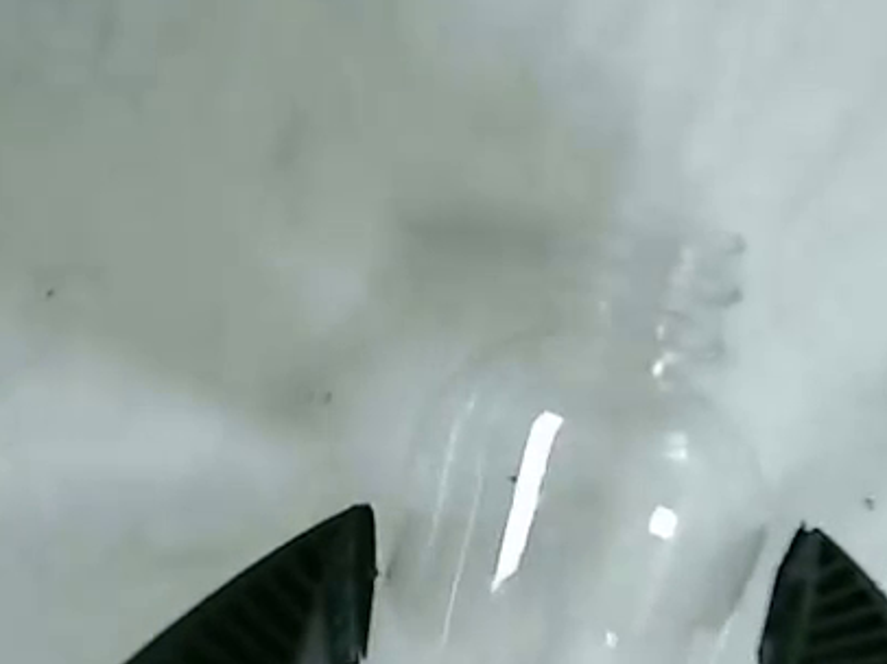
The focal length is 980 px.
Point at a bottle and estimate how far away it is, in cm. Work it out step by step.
Pixel: (580, 538)
Edge pixels: (389, 566), (715, 639)
Apparent size = √((715 - 389)² + (639 - 566)²) = 334 px
Real size ≈ 5.3 cm
Depth = focal length · real size / apparent size = 980 · 5.3 / 334 = 15.6 cm
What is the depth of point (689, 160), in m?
0.128
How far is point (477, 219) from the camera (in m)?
0.128
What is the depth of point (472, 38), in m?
0.120
